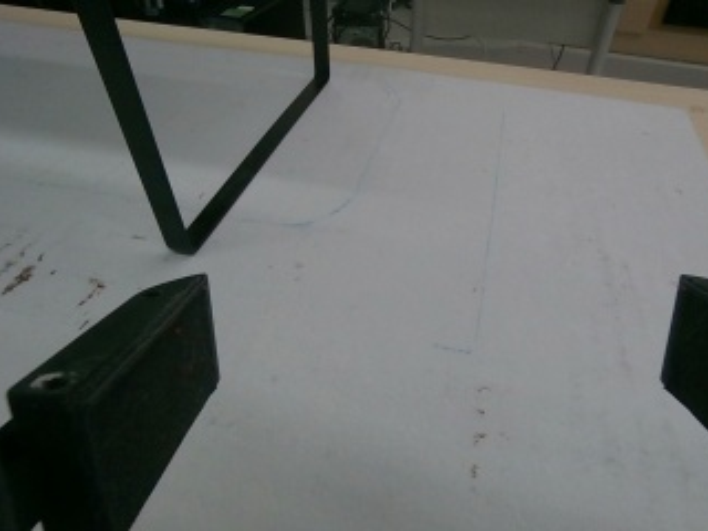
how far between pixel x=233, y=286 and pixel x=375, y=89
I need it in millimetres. 206 mm
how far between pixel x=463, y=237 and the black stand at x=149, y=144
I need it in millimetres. 141 mm
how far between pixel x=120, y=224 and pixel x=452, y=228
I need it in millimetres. 163 mm
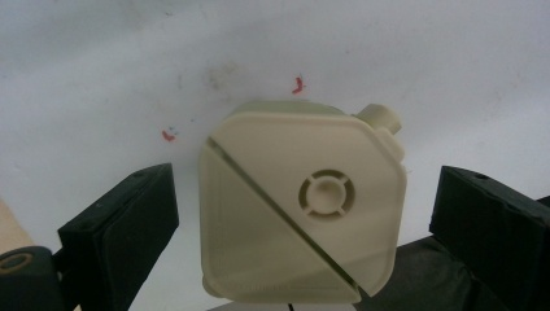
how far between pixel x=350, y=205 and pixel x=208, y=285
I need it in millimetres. 50 mm
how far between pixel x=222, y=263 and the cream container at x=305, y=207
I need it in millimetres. 30 mm
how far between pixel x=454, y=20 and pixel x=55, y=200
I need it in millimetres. 313 mm
